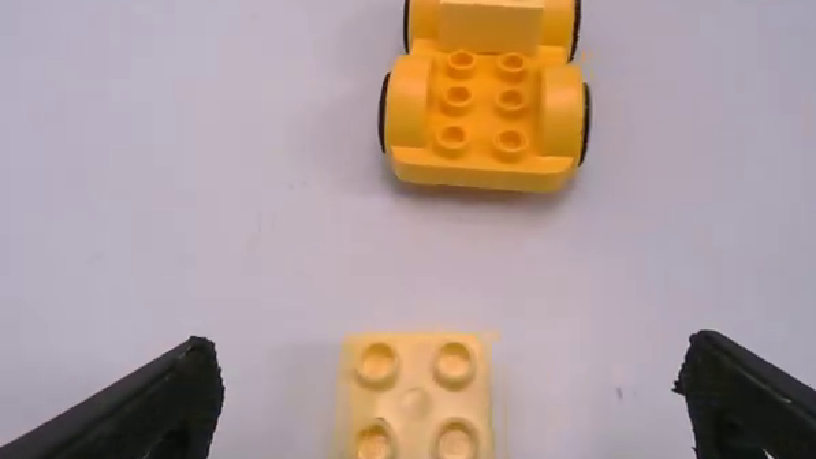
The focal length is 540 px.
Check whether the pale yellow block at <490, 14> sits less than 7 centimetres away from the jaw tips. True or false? False.
